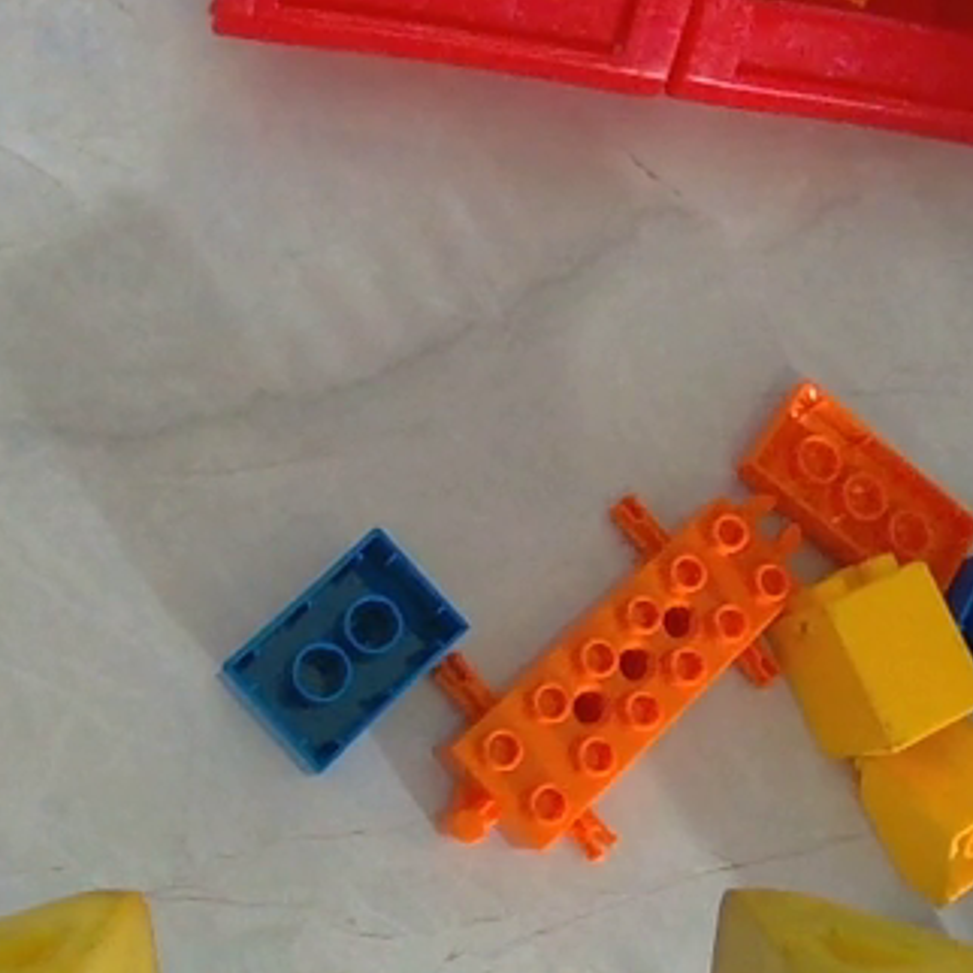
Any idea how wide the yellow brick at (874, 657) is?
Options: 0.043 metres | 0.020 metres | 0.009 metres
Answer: 0.043 metres
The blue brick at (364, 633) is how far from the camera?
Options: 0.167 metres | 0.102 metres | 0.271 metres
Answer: 0.271 metres
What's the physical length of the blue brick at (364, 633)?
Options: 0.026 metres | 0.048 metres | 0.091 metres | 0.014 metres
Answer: 0.048 metres
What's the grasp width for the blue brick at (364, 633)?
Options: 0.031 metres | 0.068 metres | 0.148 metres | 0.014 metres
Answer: 0.031 metres
